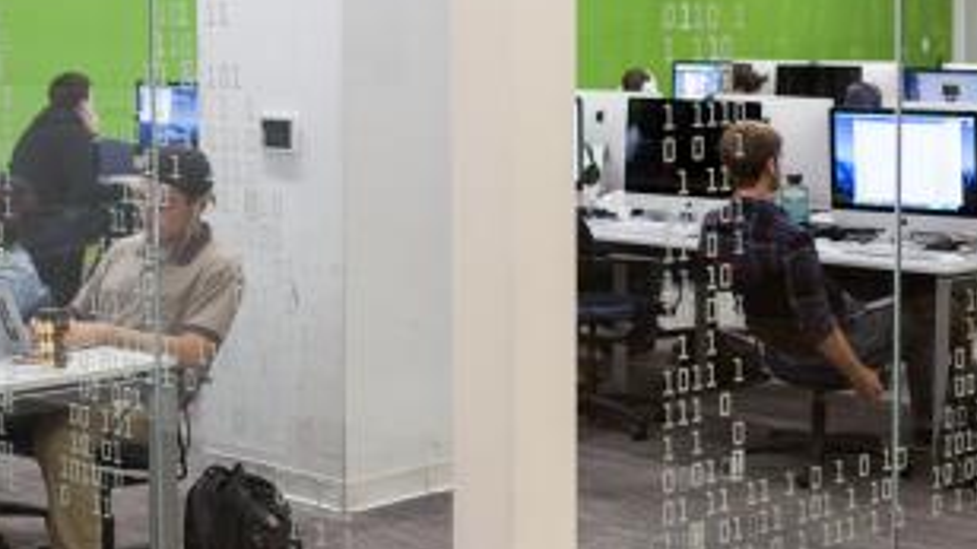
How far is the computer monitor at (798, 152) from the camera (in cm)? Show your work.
Edges: (816, 98), (814, 210)
Real size ≈ 25.3 cm
Size in the image = √((816 − 814)² + (210 − 98)²) = 112 px
Focal length ≈ 1830 px
Distance from the camera = focal length × real size / size in the image = 1830 × 25.3 / 112 = 413.4 cm
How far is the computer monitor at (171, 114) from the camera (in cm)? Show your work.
Edges: (167, 81), (167, 145)
Real size ≈ 12.6 cm
Size in the image = 145 − 81 = 64 px
Distance from the camera = focal length × real size / size in the image = 1830 × 12.6 / 64 = 360.3 cm
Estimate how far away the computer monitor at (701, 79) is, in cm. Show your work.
Edges: (671, 79), (728, 79)
Real size ≈ 12.2 cm
Size in the image = 728 − 671 = 57 px
Distance from the camera = focal length × real size / size in the image = 1830 × 12.2 / 57 = 391.7 cm
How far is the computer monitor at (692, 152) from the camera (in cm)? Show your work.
Edges: (625, 120), (767, 121)
Real size ≈ 31.0 cm
Size in the image = √((767 − 625)² + (121 − 120)²) = 142 px
Distance from the camera = focal length × real size / size in the image = 1830 × 31.0 / 142 = 399.5 cm
